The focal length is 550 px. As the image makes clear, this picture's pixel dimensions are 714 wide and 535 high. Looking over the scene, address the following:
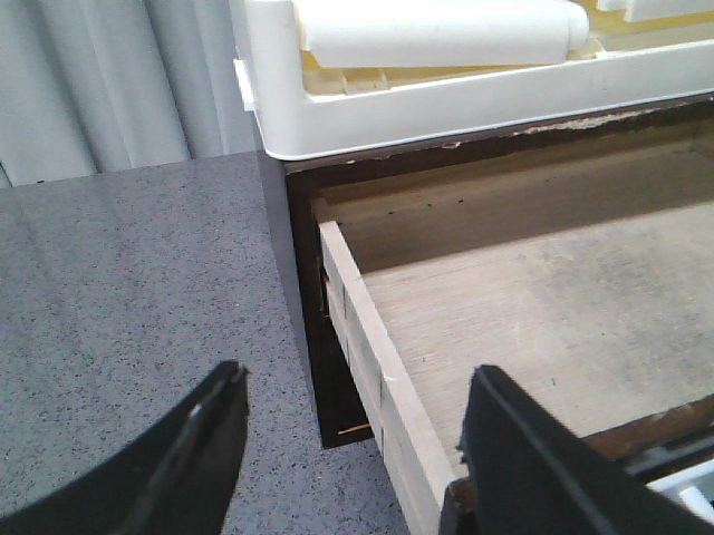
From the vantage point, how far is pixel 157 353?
0.456 m

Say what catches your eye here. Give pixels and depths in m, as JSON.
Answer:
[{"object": "drawer", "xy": [524, 323], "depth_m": 0.293}]

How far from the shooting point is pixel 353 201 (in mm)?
355

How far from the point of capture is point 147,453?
0.076 meters

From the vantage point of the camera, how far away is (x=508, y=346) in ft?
0.919

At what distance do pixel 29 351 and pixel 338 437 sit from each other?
0.283 metres

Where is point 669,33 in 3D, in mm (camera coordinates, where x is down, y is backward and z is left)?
(-111, -291, -164)

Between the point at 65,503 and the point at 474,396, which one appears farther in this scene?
the point at 474,396

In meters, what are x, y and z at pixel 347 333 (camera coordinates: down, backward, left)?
(0.043, -0.265, 0.005)

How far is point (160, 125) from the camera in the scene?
0.718 meters

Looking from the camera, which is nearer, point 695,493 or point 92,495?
point 92,495

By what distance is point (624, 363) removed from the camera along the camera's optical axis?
0.271 m

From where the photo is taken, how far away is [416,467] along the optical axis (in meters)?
0.182

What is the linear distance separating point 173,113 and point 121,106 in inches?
2.43

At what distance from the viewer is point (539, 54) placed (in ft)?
0.880

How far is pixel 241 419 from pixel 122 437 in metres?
0.335

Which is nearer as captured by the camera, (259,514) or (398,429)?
(398,429)

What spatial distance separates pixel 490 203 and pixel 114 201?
486 mm
